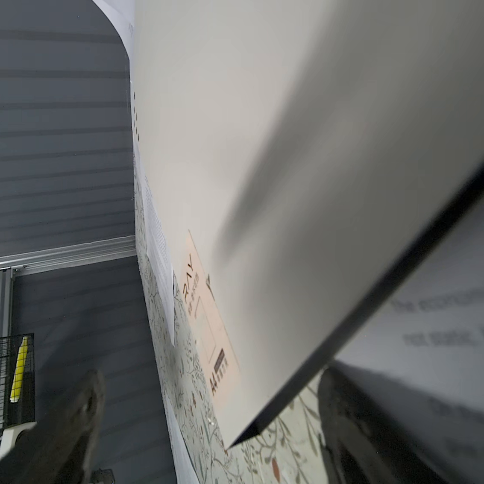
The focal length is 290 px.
the paper near column 219, row 363 depth along approach from the jaw tips ... 4 centimetres.
